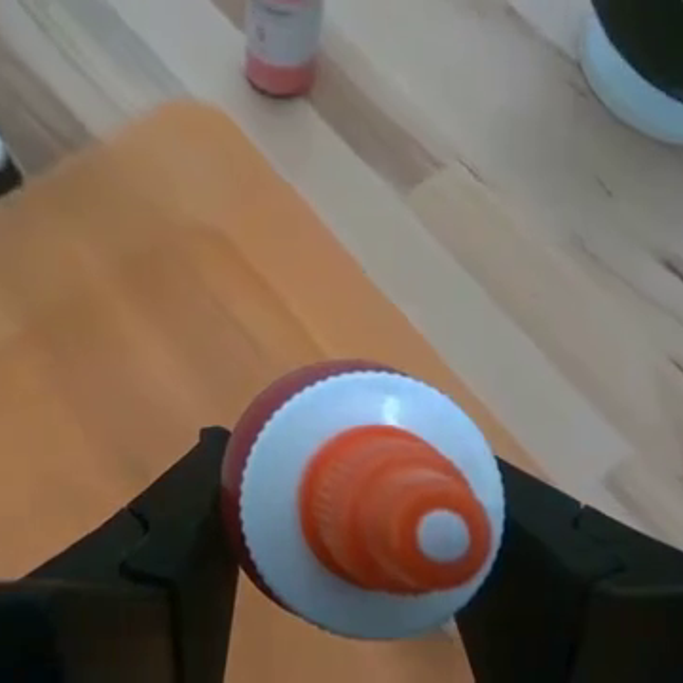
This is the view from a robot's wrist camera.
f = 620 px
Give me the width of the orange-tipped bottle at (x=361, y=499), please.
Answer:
34 mm.
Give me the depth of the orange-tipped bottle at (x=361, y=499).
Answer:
63 mm.
